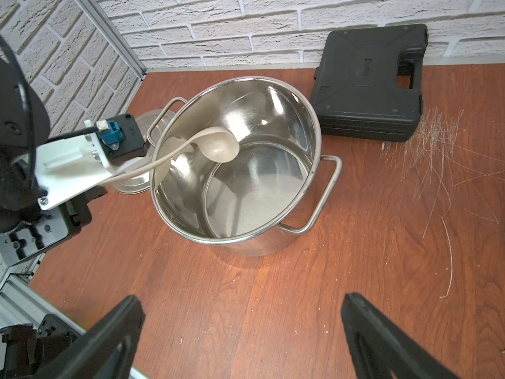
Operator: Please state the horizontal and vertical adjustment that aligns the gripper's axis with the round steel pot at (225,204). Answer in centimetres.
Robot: Go 4.3 centimetres to the left and 15.1 centimetres down.
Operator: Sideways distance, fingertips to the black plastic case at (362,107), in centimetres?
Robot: About 21.4 centimetres to the right.
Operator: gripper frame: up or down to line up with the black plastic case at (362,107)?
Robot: You'd move up.
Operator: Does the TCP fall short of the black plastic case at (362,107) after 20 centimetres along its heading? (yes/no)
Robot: Yes.
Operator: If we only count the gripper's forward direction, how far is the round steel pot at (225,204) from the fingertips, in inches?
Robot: 13.1 inches forward.
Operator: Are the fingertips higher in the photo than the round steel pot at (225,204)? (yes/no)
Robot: No.
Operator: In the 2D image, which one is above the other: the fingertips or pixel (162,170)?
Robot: In the 2D image, pixel (162,170) is above the fingertips.
